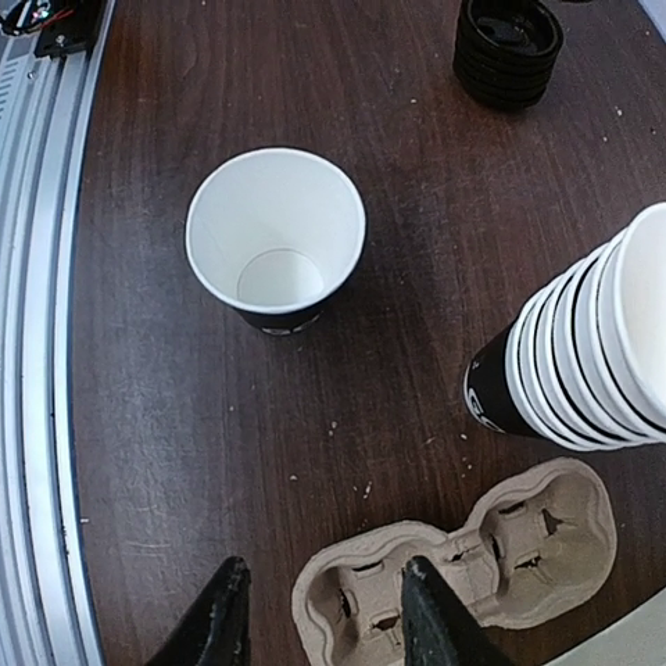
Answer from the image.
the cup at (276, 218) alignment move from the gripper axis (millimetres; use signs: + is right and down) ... (-29, -35)
